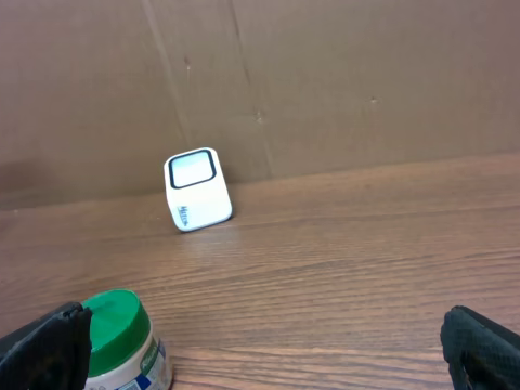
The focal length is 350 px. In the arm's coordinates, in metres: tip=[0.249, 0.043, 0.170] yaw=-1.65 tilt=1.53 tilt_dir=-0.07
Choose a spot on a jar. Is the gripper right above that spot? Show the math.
Jar: pixel (130, 366)
Where the gripper would land: below the image
Gap right in the image ~ -0.136 m
Gap up in the image ~ 0.101 m
Image right, in the arm's axes = (cos(yaw), sin(yaw)) = (cos(-1.65), sin(-1.65)) = (-0.079, -0.997)
Image up, in the arm's axes = (-sin(yaw), cos(yaw)) = (0.997, -0.079)
Move = gap right * image right + gap up * image up = -0.136 * (-0.079, -0.997) + 0.101 * (0.997, -0.079) = (0.111, 0.128) m
New position = tip + move = (0.249, 0.043) + (0.111, 0.128) = (0.360, 0.171) m
Length of the move = sqrt(0.111**2 + 0.128**2) = 0.169 m
Lined up (within 0.02 m)? 0.169 >= 0.02, so no
